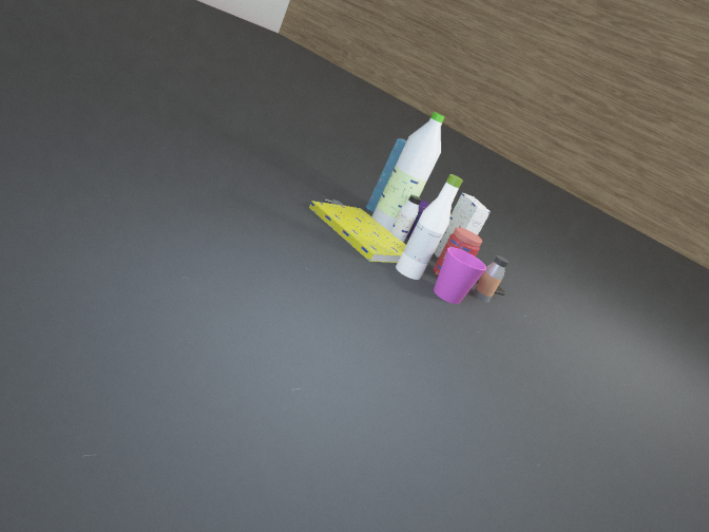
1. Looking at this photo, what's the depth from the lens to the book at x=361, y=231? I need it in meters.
1.26
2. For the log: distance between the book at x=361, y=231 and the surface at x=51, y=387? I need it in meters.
0.81
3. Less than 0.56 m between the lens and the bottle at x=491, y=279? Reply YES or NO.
NO
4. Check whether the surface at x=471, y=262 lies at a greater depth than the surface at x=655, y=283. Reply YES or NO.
NO
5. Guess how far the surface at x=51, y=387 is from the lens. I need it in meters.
0.54
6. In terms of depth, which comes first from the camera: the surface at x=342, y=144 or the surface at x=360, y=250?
surface at x=360, y=250
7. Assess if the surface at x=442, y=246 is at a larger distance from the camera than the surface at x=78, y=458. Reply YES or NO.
YES
